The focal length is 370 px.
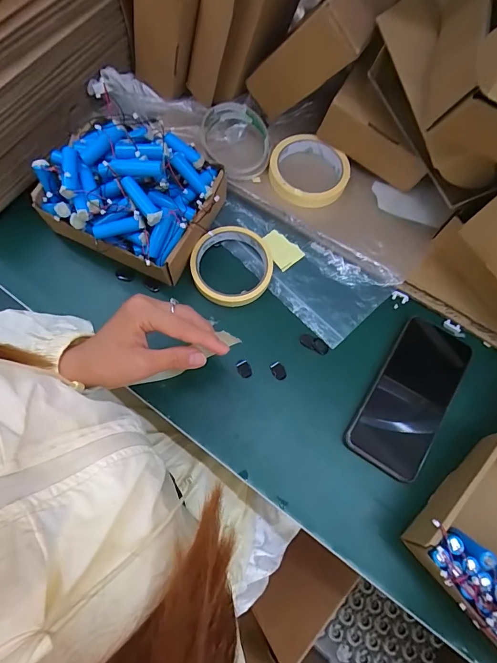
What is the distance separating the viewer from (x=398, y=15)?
366 millimetres

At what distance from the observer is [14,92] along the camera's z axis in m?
0.374

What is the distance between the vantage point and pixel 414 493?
1.227ft

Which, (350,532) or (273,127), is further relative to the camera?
(273,127)

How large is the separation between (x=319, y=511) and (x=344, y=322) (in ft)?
0.648

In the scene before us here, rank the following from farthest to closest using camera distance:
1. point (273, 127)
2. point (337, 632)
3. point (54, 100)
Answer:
1. point (337, 632)
2. point (273, 127)
3. point (54, 100)

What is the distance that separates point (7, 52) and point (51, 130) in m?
0.082

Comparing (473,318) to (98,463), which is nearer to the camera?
(98,463)

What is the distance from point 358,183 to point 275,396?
0.282 metres

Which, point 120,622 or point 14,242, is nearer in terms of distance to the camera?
point 120,622

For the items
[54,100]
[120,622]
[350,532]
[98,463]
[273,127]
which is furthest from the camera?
[273,127]

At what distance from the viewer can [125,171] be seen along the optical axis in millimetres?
358

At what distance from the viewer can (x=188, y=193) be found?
390 mm

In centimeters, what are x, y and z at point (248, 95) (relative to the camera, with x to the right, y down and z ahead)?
(0.0, -29.0, 46.0)

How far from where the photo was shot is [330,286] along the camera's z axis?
439mm

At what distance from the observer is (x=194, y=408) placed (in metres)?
0.390

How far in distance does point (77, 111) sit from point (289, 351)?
1.212ft

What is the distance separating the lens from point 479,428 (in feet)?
1.293

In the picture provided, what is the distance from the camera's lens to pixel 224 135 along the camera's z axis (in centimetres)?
45.9

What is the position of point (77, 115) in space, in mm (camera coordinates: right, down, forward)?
(-199, -251, 434)

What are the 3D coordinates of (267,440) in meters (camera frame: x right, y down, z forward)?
(0.020, 0.112, 0.383)

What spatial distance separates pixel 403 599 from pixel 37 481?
1.115ft

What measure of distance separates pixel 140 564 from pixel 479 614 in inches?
11.34
